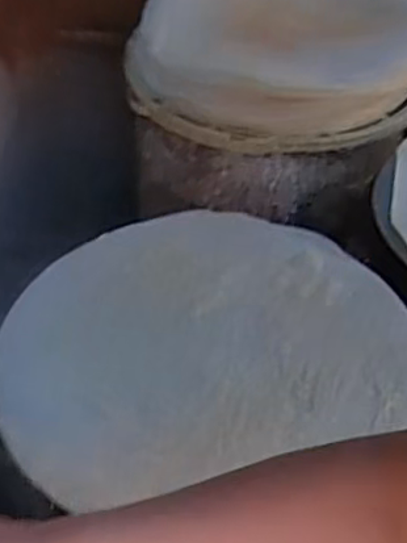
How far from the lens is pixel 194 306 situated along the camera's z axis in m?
0.72

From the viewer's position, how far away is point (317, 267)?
2.521 ft

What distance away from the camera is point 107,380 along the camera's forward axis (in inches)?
25.01

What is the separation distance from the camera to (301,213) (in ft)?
3.26

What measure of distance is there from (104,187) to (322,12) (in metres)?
0.40

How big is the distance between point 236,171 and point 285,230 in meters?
0.21

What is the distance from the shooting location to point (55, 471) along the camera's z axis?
578 mm

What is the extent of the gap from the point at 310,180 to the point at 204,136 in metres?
0.14

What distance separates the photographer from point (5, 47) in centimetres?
111.1

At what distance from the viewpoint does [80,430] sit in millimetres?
598

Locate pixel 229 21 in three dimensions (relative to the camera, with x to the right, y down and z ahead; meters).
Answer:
(0.029, -0.335, 1.092)

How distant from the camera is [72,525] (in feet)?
1.38

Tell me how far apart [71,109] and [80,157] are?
0.237 feet

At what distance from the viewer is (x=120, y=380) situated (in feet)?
2.09

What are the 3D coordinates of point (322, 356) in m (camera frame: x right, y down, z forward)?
(0.101, 0.075, 0.676)

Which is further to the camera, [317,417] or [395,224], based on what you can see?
[395,224]

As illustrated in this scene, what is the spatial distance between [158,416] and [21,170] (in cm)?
62.4

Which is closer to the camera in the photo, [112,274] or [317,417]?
[317,417]

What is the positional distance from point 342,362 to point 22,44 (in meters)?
0.73

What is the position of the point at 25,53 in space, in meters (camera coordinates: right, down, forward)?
(-0.266, -0.321, 1.140)
